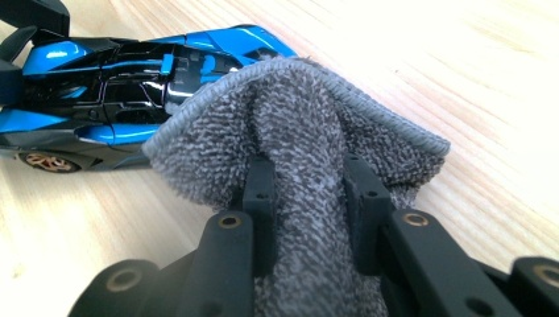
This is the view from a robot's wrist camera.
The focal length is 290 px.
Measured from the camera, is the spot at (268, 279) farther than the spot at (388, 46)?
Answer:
no
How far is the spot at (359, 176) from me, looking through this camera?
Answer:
7.7 cm
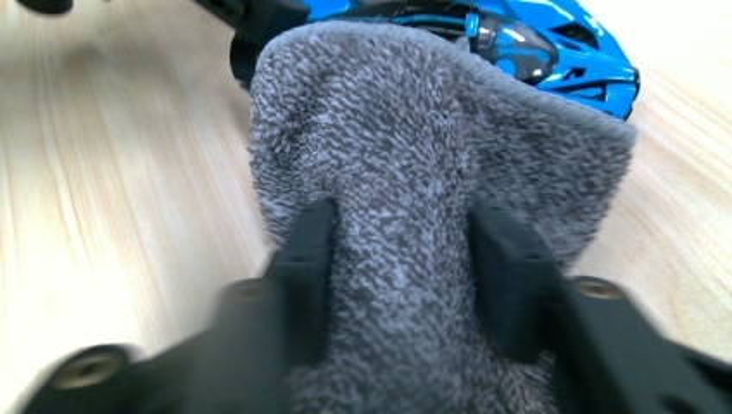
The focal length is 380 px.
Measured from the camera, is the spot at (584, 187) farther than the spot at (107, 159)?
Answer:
no
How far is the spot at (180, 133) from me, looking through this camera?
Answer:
16.8 cm
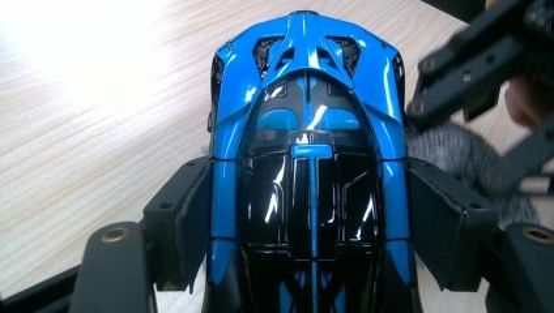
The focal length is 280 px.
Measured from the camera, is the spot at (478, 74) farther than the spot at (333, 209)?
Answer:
yes
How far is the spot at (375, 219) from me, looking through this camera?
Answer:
7.7 cm
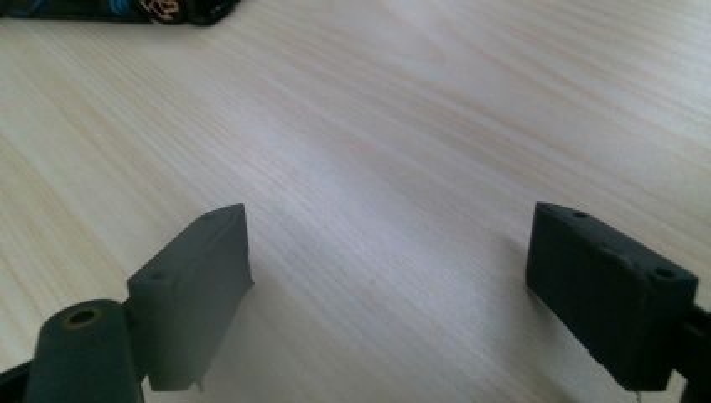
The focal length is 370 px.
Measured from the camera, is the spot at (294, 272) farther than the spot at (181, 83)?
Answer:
no
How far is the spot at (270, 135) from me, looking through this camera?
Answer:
13.1 cm
